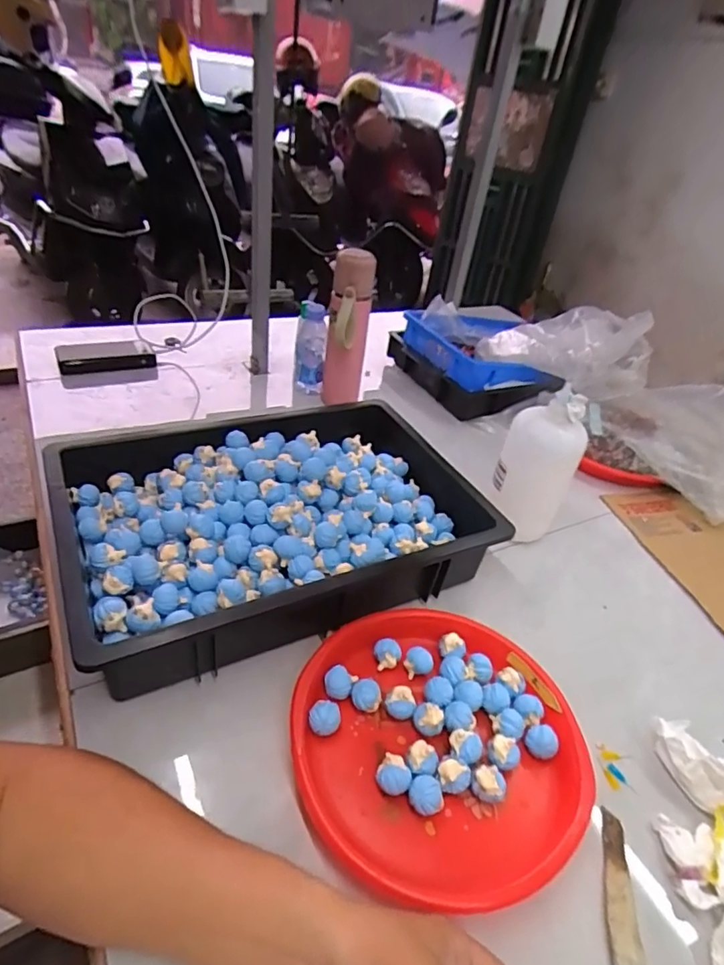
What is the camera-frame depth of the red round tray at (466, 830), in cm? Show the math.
Edge pixels: (290, 760), (592, 760)
Actual span parallel to the image plane ~ 26.7 cm
Span in pixels = 592 - 290 = 302 px
Focal length ~ 540 px
Depth = focal length * actual span / span in pixels = 540 * 26.7 / 302 = 47.7 cm
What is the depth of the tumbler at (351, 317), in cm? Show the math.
Edge pixels: (357, 248), (335, 405)
Actual span parallel to the image plane ~ 25.7 cm
Span in pixels = sqrt((357 - 335)**2 + (405 - 248)**2) = 159 px
Depth = focal length * actual span / span in pixels = 540 * 25.7 / 159 = 87.3 cm
